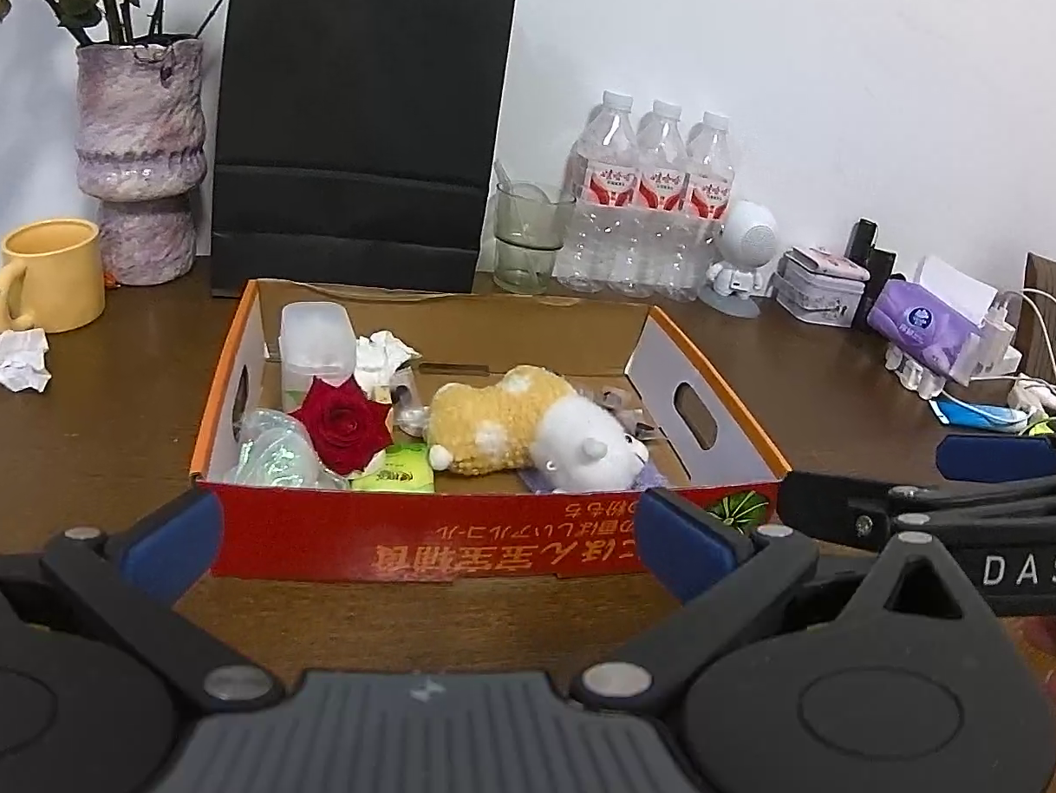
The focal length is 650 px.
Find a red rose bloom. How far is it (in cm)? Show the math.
Position in the image: (348, 428)
Endpoints: (306, 396), (378, 452)
Size in the image = sqrt((378 - 306)^2 + (452 - 396)^2) = 91 px
Actual size: about 5.2 cm
Distance = focal length * actual size / size in the image = 650 * 5.2 / 91 = 37.1 cm
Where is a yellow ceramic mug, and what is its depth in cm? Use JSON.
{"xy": [49, 287], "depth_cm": 48.6}
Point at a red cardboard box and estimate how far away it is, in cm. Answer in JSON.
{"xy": [478, 526], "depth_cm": 31.0}
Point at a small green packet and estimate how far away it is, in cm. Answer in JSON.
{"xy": [406, 471], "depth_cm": 38.2}
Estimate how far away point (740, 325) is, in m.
0.711
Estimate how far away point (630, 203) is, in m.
0.681
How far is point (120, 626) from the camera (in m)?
0.067
